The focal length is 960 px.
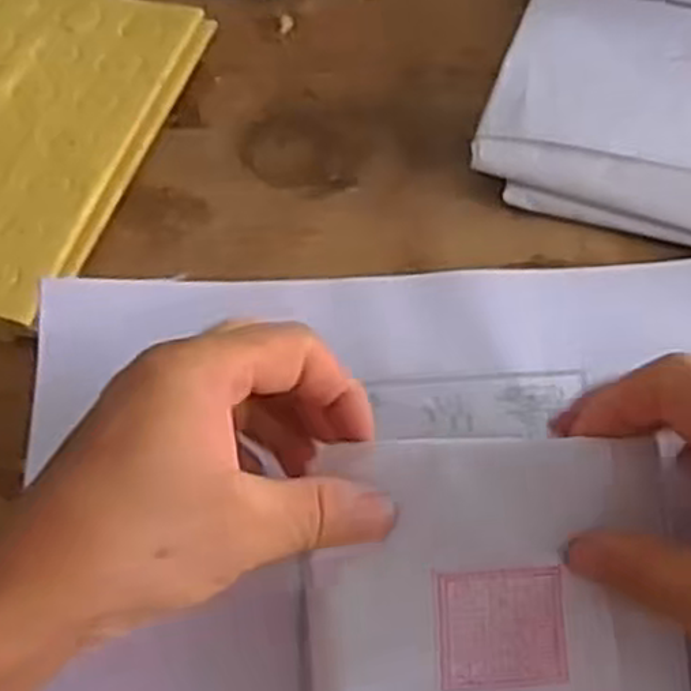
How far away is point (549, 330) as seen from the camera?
411 mm

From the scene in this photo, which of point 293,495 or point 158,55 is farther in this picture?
point 158,55

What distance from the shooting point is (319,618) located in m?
0.327

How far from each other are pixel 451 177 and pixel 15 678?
297mm

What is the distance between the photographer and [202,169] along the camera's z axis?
48.4cm

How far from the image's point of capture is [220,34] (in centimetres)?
52.5

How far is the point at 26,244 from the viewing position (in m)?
0.449

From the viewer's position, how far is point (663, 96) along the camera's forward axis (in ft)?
1.497

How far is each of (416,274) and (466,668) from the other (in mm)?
185

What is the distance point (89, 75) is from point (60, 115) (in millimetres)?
26

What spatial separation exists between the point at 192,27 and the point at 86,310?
16.4cm

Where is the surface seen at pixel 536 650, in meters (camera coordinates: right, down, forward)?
(0.064, 0.103, 0.310)

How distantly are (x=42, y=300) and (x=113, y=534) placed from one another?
0.190 metres

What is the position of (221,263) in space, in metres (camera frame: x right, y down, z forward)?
(-0.053, -0.034, 0.452)

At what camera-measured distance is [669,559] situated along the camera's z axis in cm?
28.3

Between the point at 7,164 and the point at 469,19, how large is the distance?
23.8 cm

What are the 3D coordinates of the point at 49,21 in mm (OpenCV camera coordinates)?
(-141, -153, 525)

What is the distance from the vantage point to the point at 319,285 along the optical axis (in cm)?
42.8

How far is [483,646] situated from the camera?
0.310 metres
